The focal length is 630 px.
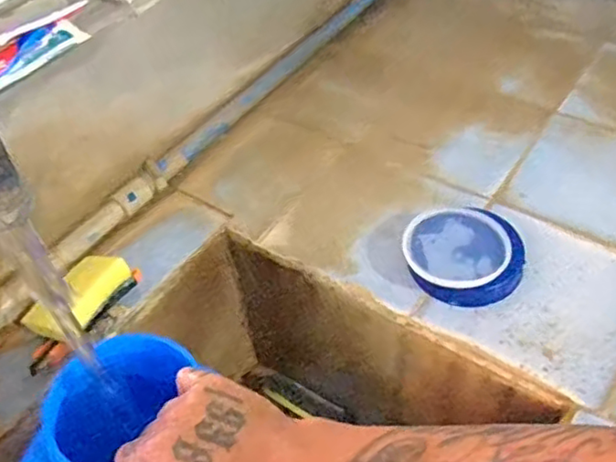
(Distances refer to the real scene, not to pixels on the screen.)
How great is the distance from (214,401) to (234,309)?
455 mm

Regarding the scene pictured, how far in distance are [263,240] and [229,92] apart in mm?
250

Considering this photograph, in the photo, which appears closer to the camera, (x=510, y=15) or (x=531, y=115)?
(x=531, y=115)

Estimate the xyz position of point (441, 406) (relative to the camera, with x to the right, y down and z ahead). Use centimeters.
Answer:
(14.4, 19.0, 67.8)

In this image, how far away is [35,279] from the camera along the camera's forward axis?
67.7 cm

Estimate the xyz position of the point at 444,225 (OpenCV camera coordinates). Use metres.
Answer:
(0.151, -0.006, 0.693)

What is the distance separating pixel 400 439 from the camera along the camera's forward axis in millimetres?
382

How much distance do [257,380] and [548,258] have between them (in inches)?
16.57

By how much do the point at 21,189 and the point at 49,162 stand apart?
40.2 centimetres

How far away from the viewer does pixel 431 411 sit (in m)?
0.692

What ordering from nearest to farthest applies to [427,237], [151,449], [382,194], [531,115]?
[151,449] < [427,237] < [382,194] < [531,115]

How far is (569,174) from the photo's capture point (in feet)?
2.577

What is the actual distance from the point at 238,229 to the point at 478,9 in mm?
584

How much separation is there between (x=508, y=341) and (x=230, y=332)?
0.370 metres

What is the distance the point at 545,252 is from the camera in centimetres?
67.7

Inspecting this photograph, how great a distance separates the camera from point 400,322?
65.2 centimetres

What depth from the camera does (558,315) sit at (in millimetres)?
633

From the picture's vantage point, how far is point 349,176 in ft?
2.580

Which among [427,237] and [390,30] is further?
[390,30]

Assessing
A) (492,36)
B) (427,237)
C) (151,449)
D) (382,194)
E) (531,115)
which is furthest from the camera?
(492,36)

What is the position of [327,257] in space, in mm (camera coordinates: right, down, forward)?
(22, 29, 704)

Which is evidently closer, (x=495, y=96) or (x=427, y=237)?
(x=427, y=237)

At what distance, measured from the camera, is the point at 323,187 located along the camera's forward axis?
0.785 metres
